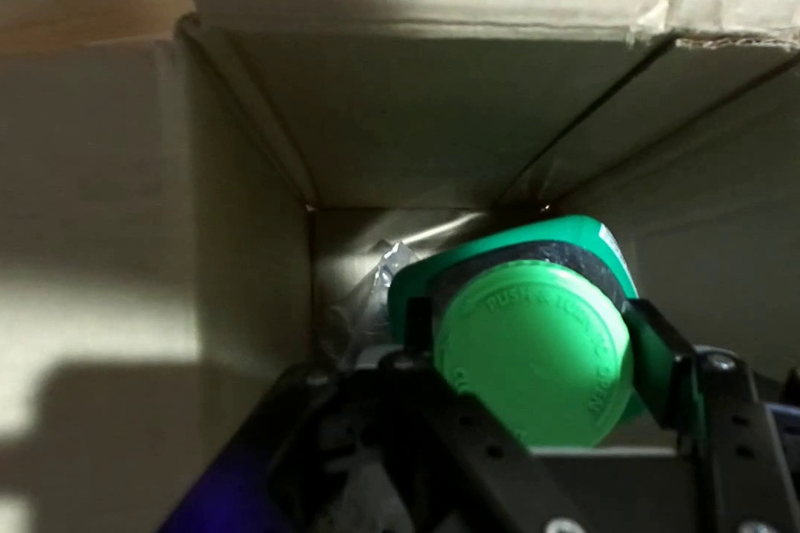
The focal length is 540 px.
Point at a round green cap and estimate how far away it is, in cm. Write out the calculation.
Pixel: (532, 337)
Edges: (463, 288), (621, 413)
Size in pixels = √((621 - 463)² + (413 - 288)²) = 201 px
Actual size ≈ 5.6 cm
Distance = focal length · actual size / size in pixels = 540 · 5.6 / 201 = 15.0 cm
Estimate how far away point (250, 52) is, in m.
0.14
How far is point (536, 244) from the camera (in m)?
0.18
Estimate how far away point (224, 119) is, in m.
0.16
